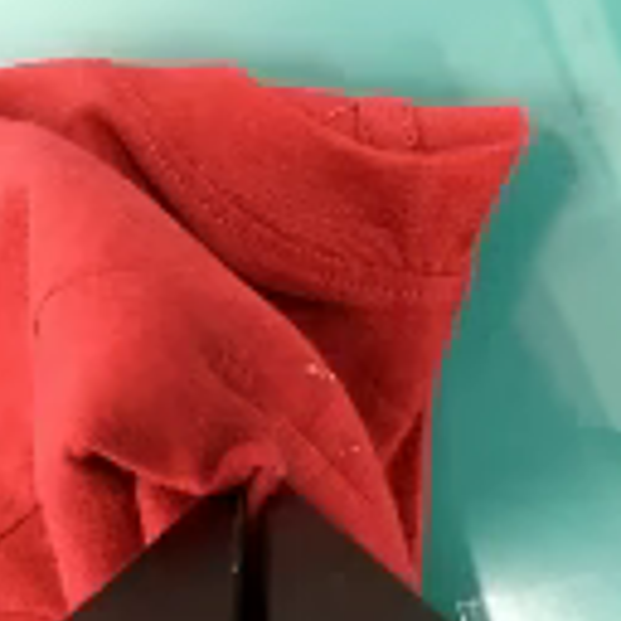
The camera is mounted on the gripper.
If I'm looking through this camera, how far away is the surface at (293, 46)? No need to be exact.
The camera is 25 centimetres from the surface at (293, 46).
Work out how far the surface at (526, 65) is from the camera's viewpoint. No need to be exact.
It's 23 centimetres away.
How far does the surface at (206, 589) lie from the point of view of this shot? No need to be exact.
Roughly 12 centimetres from the viewpoint.
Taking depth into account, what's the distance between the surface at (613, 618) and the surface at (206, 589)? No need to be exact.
It's about 12 centimetres.
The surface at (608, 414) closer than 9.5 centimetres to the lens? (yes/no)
No
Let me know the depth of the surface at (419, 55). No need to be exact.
Depth: 24 centimetres.
